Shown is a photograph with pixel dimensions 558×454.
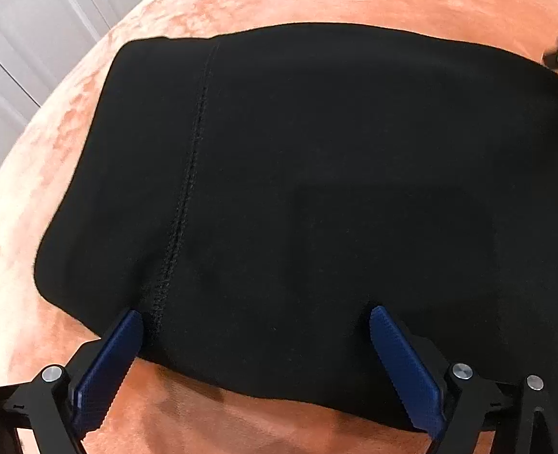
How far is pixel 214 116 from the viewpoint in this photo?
14.1 cm

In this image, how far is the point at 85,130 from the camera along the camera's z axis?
187 millimetres

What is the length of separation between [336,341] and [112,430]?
0.364 ft

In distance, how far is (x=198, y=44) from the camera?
0.524 ft

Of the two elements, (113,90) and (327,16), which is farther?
(327,16)

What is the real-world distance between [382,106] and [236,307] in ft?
0.376

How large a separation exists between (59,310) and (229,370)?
0.105 meters

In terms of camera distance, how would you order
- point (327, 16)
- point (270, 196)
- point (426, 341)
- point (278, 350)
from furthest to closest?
point (327, 16), point (270, 196), point (278, 350), point (426, 341)

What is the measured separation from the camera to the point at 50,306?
0.129 m

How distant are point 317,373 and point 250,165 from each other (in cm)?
9.1

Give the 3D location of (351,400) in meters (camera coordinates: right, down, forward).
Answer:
(0.029, 0.066, 0.098)

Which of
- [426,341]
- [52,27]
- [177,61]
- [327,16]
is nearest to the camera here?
[426,341]

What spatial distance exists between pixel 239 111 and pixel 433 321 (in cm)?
13.0

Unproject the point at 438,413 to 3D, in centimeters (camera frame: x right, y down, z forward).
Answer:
(4.2, 4.7, 5.8)

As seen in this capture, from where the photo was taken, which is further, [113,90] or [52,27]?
[52,27]

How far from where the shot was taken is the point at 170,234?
0.122 m

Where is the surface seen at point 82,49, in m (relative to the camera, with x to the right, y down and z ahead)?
(-0.652, -0.610, 0.717)

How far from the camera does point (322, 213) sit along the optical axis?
0.397 feet

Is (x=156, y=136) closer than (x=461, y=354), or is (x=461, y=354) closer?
(x=461, y=354)

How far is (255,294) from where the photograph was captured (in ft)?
0.370

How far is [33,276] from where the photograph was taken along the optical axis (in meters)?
0.129

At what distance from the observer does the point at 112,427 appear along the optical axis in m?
0.100

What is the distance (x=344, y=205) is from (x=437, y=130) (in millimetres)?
65
